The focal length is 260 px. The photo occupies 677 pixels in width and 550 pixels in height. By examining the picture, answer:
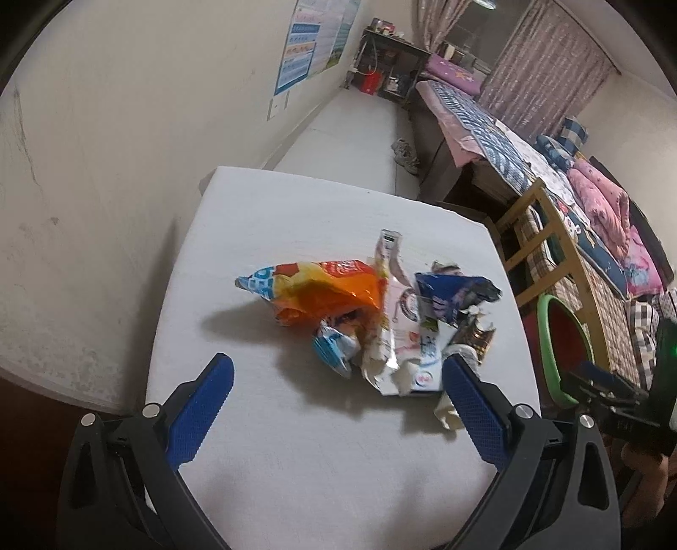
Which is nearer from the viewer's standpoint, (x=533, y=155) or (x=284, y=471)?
(x=284, y=471)

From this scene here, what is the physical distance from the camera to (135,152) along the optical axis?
0.892ft

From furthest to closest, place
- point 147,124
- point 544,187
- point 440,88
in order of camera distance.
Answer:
point 440,88
point 544,187
point 147,124

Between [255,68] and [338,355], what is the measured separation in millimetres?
735

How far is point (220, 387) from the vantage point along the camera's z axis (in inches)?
3.70

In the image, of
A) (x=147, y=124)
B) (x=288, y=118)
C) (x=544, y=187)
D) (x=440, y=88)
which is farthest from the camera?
(x=440, y=88)

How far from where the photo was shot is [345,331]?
0.23m

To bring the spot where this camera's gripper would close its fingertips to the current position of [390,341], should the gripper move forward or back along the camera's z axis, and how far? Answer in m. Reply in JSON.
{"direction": "forward", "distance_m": 0.078}

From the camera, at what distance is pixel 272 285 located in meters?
0.22

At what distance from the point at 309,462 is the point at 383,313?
0.16 meters

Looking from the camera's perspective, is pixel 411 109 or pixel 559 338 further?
pixel 411 109

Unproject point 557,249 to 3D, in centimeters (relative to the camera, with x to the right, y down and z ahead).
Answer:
(74.4, -12.3, 65.4)

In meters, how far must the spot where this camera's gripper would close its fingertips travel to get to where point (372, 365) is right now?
0.09

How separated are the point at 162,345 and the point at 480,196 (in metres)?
1.10

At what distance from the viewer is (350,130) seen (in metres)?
1.52

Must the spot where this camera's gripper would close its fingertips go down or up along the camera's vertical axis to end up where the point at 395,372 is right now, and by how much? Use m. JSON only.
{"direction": "down", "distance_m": 0.044}

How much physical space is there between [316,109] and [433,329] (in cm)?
167.9

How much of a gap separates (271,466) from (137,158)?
0.46 m

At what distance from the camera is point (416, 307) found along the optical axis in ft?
0.91

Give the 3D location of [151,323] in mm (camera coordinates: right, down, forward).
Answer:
(-441, 88, 491)

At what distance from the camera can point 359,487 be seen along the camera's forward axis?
201 millimetres

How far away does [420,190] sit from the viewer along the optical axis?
1.26m

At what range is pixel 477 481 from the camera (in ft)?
0.73

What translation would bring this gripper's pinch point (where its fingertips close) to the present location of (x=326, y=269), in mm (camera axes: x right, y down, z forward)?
(-12, -49, 103)

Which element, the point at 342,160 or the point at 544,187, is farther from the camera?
the point at 342,160

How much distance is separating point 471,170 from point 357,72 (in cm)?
212.3

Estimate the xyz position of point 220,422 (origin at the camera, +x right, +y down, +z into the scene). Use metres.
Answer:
(-0.111, 0.127, 0.200)
